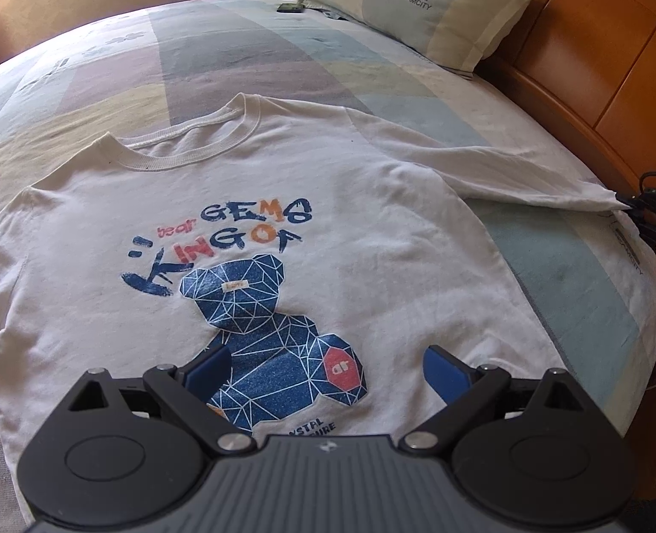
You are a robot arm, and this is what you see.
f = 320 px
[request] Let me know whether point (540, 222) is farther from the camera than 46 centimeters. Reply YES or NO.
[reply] NO
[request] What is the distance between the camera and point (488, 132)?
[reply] Maybe 42.6 centimeters.
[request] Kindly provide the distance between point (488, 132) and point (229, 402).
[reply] I'd say 50.0 centimeters.
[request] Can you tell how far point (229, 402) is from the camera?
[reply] 15.9 centimeters or so.
